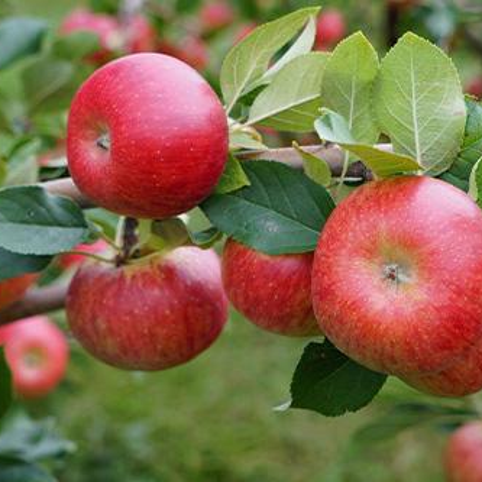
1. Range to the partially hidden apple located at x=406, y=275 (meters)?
approx. 0.624 m
